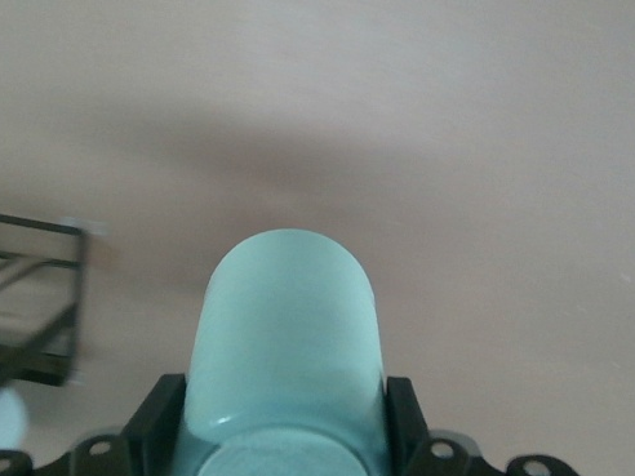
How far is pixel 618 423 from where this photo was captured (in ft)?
1.464

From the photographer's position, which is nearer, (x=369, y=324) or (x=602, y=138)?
(x=369, y=324)

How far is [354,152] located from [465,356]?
0.197m

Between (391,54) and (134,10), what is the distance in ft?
0.591

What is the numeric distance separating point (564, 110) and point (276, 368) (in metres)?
0.326

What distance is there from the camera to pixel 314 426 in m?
0.122

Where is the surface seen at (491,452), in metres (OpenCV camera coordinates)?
(0.156, 0.192, 0.451)

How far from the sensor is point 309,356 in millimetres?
140

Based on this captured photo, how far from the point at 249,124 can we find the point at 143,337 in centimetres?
19.3

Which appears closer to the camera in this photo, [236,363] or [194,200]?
[236,363]

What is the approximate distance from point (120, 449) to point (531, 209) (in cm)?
34.9

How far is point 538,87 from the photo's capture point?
35.7 centimetres

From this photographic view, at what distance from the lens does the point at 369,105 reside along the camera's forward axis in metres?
0.358

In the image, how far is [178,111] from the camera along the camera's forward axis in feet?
1.169

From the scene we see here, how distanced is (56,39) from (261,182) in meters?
0.172

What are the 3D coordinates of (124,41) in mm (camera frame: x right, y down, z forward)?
(-134, -136, 341)

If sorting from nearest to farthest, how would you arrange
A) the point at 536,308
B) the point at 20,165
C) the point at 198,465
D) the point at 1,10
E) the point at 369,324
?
the point at 198,465
the point at 369,324
the point at 1,10
the point at 20,165
the point at 536,308

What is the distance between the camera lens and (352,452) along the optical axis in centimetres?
12.4

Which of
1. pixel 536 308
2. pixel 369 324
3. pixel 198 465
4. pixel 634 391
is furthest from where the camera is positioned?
pixel 634 391

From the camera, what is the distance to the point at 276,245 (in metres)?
0.196

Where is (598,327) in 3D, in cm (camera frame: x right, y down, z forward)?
(23.5, 7.4, 41.6)

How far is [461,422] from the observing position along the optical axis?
441 mm

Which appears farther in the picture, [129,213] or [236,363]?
[129,213]
